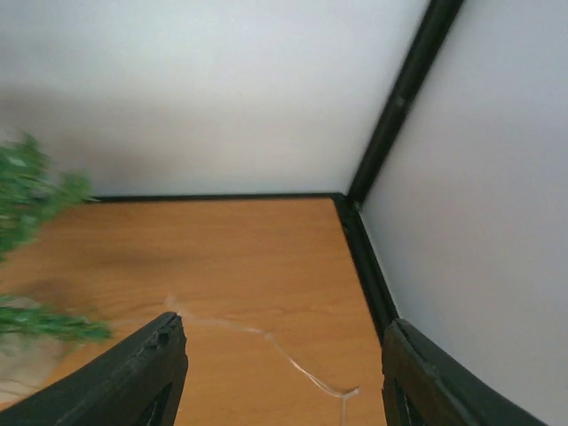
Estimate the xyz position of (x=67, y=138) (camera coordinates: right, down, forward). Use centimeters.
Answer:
(-29.0, -9.7, 46.0)

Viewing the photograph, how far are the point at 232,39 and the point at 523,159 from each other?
330mm

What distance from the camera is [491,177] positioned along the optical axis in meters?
0.359

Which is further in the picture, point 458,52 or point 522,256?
point 458,52

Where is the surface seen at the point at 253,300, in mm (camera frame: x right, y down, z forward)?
(-40, 118, 460)

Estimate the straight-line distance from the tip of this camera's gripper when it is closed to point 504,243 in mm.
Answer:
332

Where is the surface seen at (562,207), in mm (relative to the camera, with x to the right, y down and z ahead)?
(234, -3, 288)

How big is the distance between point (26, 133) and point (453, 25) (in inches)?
21.57

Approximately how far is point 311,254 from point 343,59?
274mm

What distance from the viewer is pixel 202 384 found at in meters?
0.384

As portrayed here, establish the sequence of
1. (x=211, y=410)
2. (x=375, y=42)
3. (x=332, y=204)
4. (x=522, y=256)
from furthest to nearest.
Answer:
1. (x=332, y=204)
2. (x=375, y=42)
3. (x=211, y=410)
4. (x=522, y=256)

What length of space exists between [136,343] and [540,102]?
37.0 centimetres

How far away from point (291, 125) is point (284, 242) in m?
0.174

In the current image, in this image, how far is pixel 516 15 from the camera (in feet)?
1.069

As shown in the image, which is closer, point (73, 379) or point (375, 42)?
point (73, 379)

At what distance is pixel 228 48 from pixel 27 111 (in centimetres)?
26.0

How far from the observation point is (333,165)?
1.926 ft

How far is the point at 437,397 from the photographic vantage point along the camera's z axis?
0.202ft

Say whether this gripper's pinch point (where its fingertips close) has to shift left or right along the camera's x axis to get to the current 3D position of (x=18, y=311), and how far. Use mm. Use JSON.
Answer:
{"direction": "left", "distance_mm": 205}

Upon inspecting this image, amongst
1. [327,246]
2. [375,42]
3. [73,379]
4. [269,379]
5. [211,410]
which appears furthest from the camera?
[327,246]

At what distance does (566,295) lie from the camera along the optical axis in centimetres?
28.5

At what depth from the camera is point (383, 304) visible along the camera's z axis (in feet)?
1.694

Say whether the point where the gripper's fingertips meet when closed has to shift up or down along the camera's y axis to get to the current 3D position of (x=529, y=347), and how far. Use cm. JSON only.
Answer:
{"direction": "down", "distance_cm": 9.4}

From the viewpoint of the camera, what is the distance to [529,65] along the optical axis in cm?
31.4

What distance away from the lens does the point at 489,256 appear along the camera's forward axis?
0.363 metres

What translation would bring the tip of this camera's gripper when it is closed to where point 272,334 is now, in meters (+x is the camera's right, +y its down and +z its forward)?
(-0.016, 0.121, 0.338)

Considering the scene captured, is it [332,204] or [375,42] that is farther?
[332,204]
